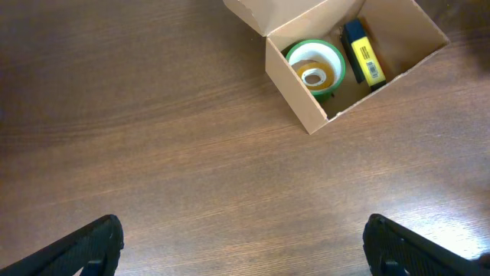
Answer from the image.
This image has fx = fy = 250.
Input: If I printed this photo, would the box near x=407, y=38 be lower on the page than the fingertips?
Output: no
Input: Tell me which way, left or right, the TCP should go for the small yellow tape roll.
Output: right
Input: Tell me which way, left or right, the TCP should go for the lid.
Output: right
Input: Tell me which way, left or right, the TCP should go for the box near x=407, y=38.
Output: right
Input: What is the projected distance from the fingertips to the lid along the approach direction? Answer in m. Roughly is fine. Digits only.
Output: 0.30
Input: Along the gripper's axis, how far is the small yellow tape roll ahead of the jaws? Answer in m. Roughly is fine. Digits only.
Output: 0.34
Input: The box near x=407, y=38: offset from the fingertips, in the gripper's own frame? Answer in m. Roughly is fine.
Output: right 0.24 / up 0.04 / forward 0.33
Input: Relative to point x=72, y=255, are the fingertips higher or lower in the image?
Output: higher
